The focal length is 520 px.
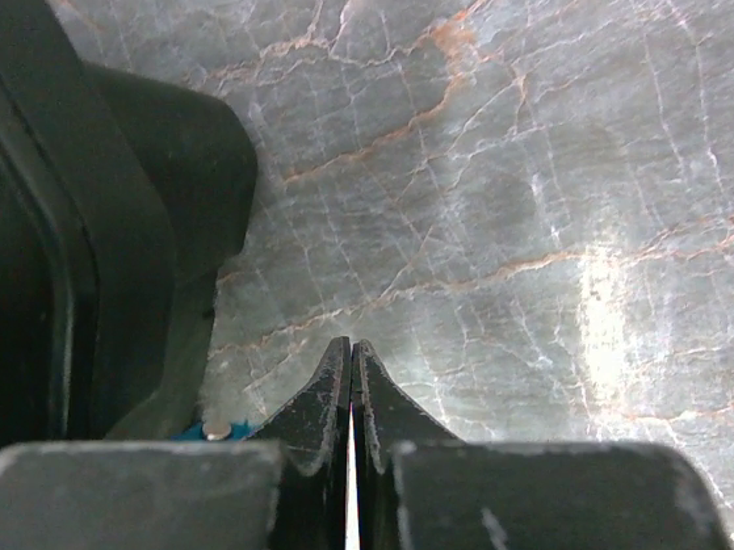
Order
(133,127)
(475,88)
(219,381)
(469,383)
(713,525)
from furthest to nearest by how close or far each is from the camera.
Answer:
(219,381)
(469,383)
(475,88)
(133,127)
(713,525)

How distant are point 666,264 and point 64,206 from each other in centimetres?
15.0

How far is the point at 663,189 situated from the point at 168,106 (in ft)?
0.444

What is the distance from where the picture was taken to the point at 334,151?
0.166m

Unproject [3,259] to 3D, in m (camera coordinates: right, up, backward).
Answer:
(-0.045, 0.002, -0.062)

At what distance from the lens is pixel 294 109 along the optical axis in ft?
0.547

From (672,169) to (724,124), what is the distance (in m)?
0.016

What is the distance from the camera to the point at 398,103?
0.158 m

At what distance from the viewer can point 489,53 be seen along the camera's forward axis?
14.8 centimetres

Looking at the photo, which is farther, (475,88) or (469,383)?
(469,383)

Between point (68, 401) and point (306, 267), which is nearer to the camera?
point (68, 401)

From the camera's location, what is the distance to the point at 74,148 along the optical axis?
7.3 cm

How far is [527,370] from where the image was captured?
6.54 inches

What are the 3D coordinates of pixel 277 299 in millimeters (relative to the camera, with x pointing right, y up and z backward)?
(-32, -9, -184)

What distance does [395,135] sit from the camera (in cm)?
16.0

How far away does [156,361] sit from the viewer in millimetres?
93

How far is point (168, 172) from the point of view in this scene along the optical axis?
122 mm

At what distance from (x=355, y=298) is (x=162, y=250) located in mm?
97

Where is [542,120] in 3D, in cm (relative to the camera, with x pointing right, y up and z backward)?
(5.0, 4.4, -14.8)

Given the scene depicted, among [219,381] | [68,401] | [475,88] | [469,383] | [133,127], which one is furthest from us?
[219,381]

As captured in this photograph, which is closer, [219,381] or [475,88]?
[475,88]

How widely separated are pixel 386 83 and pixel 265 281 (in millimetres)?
78

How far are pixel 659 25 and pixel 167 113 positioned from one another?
5.07 inches
